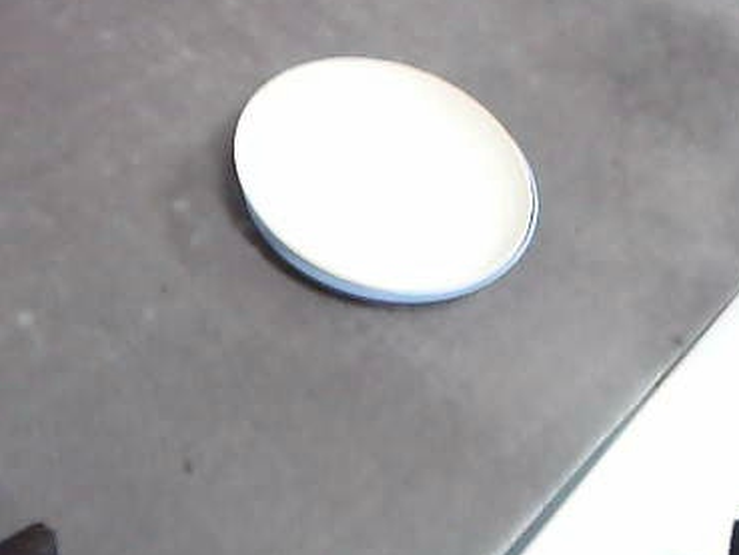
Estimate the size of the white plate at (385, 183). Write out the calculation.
Real size ~ 20.4 cm
Edges: (243, 112), (521, 251)
Size in pixels = sqrt((521 - 243)**2 + (251 - 112)**2) = 311 px
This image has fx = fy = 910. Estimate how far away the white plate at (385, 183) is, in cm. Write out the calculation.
Distance from the camera = focal length * real size / size in pixels = 910 * 20.4 / 311 = 59.7 cm
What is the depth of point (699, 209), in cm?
66.5
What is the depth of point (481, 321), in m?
0.578
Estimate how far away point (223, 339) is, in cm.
53.8
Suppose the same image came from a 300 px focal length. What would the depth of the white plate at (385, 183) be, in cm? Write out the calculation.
Distance from the camera = focal length * real size / size in pixels = 300 * 20.4 / 311 = 19.7 cm
